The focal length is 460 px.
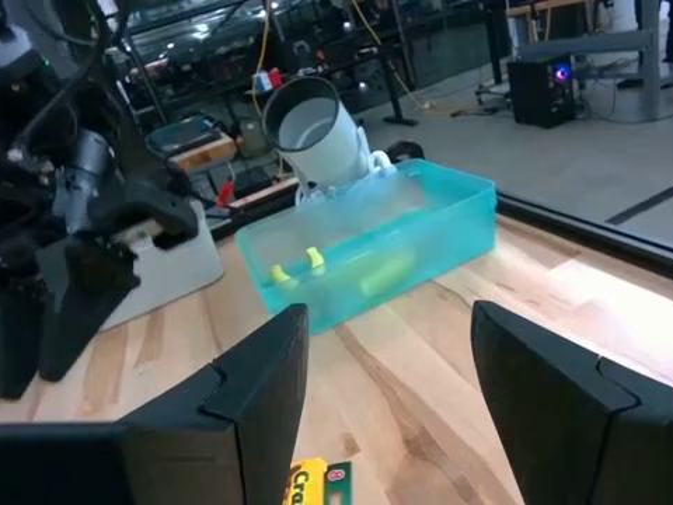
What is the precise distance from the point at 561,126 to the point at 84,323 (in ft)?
11.767

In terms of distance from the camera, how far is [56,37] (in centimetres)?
41.3

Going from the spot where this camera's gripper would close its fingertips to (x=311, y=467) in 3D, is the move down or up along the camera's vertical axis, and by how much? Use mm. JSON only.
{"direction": "down", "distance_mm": 118}

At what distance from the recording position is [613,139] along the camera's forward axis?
2780mm

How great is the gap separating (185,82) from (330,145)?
3755 mm

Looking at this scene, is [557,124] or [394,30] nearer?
[557,124]

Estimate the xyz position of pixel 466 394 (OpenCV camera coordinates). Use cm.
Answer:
(9.0, 9.8, 31.2)

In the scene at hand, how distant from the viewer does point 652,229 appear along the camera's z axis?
6.026ft

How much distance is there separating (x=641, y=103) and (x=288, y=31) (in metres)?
2.826

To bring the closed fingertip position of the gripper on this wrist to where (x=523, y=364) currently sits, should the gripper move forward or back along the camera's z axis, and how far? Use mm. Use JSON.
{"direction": "back", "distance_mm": 24}

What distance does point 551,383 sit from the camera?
0.246 feet

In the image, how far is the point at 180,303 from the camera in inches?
23.23

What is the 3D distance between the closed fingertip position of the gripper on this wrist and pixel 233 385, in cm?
5.0

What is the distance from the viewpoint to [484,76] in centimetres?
466.6

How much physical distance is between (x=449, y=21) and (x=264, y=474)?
16.473 feet

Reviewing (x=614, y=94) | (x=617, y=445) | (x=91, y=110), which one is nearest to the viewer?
(x=617, y=445)

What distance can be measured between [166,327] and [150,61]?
12.534 ft

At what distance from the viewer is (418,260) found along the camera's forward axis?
0.437 metres

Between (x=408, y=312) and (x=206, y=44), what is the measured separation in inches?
158.05

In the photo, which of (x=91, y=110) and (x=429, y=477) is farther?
(x=91, y=110)

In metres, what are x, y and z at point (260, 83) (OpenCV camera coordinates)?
(-0.599, -1.333, 3.631)

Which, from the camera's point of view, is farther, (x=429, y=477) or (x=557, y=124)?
(x=557, y=124)

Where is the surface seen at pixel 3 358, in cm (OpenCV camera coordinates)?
(-19.2, 6.1, 27.0)

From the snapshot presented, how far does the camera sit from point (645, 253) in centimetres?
36.5

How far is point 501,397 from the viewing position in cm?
9.6

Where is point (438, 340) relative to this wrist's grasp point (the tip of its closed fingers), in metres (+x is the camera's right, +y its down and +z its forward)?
(0.068, 0.053, 0.261)

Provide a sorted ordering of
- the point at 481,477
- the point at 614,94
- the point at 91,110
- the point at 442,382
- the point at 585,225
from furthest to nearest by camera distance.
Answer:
the point at 614,94
the point at 585,225
the point at 91,110
the point at 442,382
the point at 481,477
